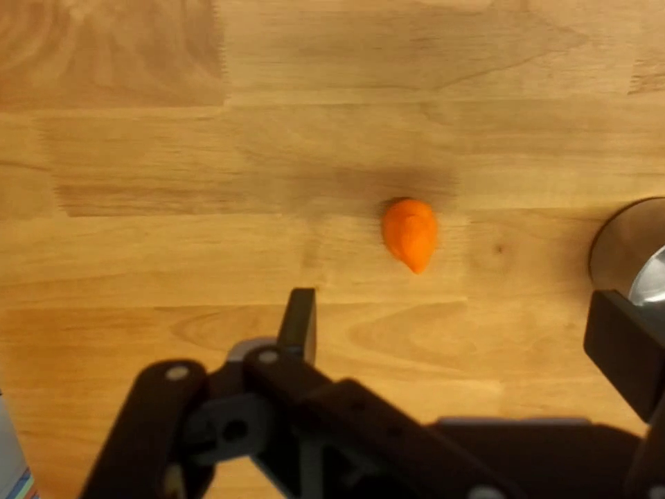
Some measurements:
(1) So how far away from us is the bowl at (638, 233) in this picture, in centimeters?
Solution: about 33 centimetres
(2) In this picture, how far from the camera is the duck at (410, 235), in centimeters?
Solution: about 34 centimetres
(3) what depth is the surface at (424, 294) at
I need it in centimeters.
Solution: about 39 centimetres
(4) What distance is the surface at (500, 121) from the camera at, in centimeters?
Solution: about 34 centimetres
